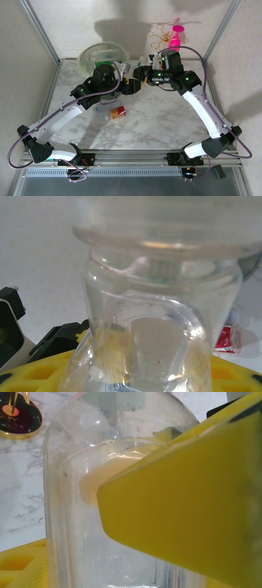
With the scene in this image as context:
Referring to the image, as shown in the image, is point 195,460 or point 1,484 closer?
point 195,460

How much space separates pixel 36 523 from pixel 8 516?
2.19 inches

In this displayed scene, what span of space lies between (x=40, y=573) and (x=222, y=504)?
0.060 metres

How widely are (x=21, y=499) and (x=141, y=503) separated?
44.1 centimetres

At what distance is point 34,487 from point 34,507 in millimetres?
51

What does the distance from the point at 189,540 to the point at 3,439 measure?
535 mm

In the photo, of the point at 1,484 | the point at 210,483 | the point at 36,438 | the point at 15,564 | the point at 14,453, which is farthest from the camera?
the point at 36,438

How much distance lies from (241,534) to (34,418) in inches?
22.97

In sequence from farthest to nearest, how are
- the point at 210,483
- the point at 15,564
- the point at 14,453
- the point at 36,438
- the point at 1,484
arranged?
the point at 36,438 > the point at 14,453 > the point at 1,484 > the point at 15,564 > the point at 210,483

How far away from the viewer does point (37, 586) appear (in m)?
0.060

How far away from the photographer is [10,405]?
47.3 centimetres

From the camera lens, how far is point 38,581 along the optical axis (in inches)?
2.41

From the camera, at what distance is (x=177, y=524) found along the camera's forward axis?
0.041m

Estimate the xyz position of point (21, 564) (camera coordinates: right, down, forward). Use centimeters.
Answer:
(-4.3, 2.9, 7.3)

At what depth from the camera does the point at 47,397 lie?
0.594m

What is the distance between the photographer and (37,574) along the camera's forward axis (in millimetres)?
60

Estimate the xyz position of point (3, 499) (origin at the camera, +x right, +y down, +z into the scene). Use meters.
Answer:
(-0.268, 0.020, 0.390)

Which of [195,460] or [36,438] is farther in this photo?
[36,438]

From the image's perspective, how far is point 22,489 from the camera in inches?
16.60

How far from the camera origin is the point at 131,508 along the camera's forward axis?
0.047 meters

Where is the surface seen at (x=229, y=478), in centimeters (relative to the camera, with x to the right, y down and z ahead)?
(1.8, -0.2, 3.4)

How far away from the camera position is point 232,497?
34 mm
